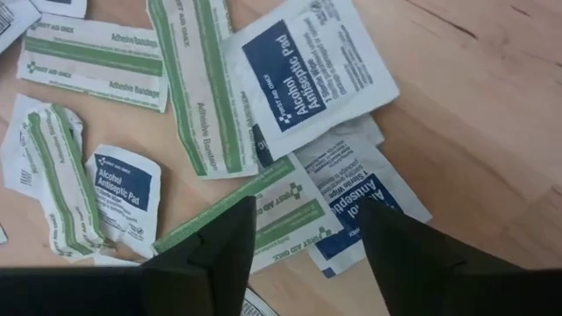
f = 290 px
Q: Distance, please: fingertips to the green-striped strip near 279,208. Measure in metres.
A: 0.014
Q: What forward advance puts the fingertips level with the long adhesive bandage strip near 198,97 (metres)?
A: 0.027
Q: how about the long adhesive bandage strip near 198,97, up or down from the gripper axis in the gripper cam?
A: up
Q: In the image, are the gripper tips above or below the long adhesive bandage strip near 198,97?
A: below
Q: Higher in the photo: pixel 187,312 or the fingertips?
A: the fingertips
